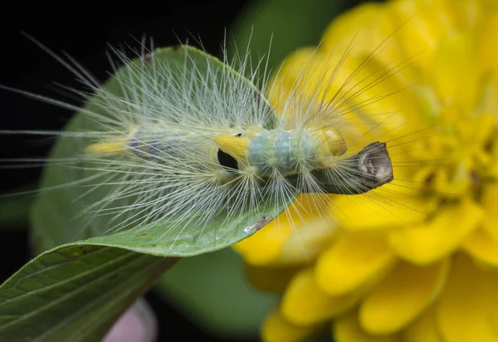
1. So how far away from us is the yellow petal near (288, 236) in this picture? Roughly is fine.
about 112 millimeters
